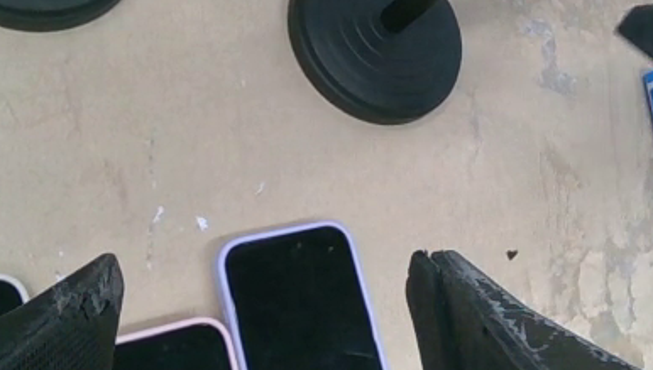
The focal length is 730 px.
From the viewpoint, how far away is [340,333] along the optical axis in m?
0.366

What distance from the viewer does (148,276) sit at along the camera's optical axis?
34.3 cm

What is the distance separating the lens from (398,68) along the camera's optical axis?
41.8cm

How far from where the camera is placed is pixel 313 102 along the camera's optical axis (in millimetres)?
406

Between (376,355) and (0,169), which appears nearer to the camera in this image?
(0,169)

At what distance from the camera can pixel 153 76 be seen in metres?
0.369

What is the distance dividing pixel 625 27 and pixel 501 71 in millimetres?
207

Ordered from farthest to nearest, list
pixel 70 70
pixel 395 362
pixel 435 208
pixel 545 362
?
pixel 435 208
pixel 395 362
pixel 70 70
pixel 545 362

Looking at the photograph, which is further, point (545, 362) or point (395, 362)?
point (395, 362)

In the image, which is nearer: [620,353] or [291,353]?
[291,353]

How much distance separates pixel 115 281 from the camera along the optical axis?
0.142 m

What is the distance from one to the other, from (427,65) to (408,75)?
1.6 cm

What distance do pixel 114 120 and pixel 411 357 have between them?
0.647 ft

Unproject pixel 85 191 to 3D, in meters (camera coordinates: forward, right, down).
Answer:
(0.340, -0.113, 0.003)

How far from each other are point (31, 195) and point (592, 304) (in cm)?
33.3

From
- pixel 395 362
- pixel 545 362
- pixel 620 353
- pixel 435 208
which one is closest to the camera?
pixel 545 362

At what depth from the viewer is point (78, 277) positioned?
0.423 ft

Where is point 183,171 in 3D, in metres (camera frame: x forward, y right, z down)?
(0.363, -0.071, -0.007)

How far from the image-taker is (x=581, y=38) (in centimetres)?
51.8

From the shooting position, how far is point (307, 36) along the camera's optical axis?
1.312 feet

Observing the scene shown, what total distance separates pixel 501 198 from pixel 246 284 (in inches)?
6.99

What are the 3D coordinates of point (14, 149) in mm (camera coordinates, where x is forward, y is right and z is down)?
(330, -143, -16)
